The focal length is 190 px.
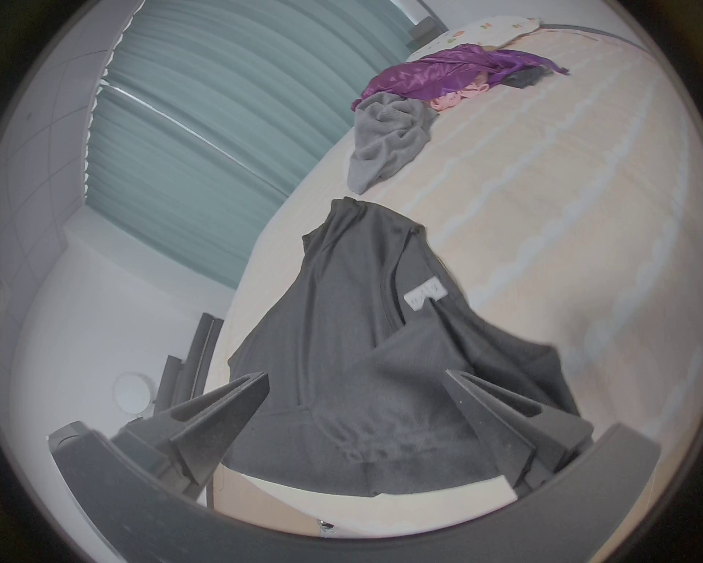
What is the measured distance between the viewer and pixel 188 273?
202.7cm

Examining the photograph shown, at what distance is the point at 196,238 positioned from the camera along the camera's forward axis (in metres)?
1.75

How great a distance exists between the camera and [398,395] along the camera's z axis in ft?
0.42

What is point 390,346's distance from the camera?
150mm

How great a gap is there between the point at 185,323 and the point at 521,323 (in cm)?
271.8

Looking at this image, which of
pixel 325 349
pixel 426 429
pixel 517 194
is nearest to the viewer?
pixel 426 429

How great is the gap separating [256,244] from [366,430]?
4.522 feet

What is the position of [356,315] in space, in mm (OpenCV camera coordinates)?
(6, 38, 212)

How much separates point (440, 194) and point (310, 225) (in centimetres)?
37.3

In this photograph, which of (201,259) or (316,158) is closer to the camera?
(316,158)

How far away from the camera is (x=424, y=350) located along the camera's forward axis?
12.6 centimetres

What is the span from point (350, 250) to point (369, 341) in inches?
5.79

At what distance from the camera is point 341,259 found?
290 millimetres

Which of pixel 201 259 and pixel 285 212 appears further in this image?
pixel 201 259

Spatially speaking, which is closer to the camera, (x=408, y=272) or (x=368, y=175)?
(x=408, y=272)

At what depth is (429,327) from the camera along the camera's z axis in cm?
12.8

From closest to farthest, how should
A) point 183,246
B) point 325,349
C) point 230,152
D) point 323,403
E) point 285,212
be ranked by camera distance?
point 323,403, point 325,349, point 285,212, point 230,152, point 183,246

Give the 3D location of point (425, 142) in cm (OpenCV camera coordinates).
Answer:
(12.9, -24.2, 27.2)

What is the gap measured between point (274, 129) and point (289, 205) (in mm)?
775

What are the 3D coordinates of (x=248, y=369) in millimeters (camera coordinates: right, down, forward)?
(-235, 199, 377)

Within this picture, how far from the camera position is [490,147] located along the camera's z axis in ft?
0.56

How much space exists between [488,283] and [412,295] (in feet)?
0.20

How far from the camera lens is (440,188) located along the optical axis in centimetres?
20.6
